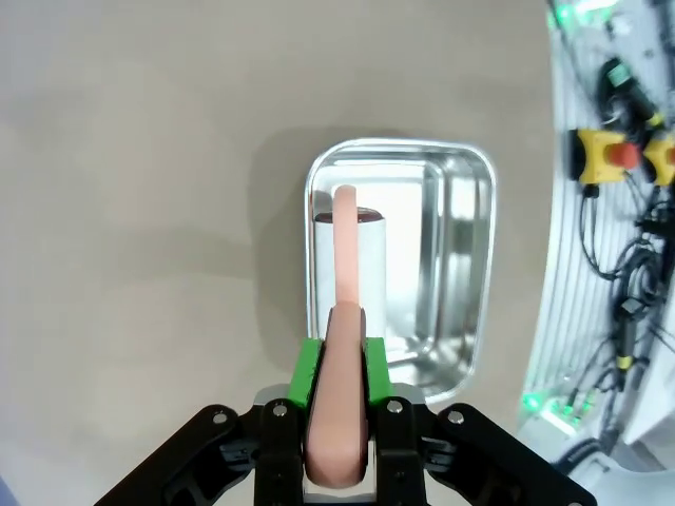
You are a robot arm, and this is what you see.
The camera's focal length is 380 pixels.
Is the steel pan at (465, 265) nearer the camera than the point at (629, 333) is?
Yes
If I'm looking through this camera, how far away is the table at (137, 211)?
Around 0.235 meters
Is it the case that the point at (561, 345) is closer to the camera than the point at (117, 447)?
No
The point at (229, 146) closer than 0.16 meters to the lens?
No
